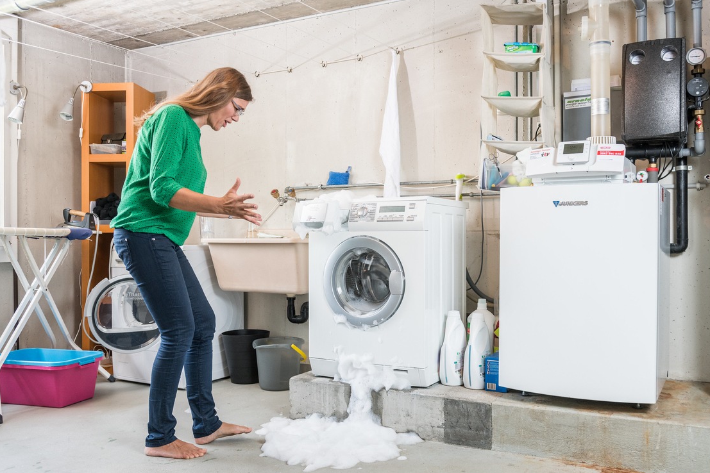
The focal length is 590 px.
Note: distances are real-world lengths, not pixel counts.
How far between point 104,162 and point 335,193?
215 cm

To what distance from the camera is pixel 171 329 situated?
2098 millimetres

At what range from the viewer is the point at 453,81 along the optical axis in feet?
11.1

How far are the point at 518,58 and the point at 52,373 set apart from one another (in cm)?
279

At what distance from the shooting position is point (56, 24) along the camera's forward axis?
398 centimetres

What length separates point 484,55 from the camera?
2907 millimetres

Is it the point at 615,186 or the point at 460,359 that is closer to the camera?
the point at 615,186

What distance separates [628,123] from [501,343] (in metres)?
1.14

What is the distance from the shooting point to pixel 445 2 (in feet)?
11.3

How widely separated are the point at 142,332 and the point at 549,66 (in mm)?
2726

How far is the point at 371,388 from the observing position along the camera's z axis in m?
2.53

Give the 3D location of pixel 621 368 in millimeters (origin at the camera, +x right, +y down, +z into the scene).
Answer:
(970, 481, 2146)

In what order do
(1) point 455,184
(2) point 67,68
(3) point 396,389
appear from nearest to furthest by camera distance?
(3) point 396,389 < (1) point 455,184 < (2) point 67,68

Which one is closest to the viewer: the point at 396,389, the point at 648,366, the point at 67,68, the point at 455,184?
the point at 648,366

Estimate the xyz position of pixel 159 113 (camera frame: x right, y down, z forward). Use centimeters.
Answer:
(-70, -44, 210)

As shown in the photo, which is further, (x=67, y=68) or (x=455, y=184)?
(x=67, y=68)

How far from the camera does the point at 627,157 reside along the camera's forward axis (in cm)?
274

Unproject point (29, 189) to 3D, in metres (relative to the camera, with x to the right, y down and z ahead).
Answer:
(-2.15, -0.31, 3.89)

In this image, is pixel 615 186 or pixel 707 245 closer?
pixel 615 186

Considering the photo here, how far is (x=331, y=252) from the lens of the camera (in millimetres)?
2682

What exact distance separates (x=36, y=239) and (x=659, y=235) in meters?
3.67

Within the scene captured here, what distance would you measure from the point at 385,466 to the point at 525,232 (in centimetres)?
104

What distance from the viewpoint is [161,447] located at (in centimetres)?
220
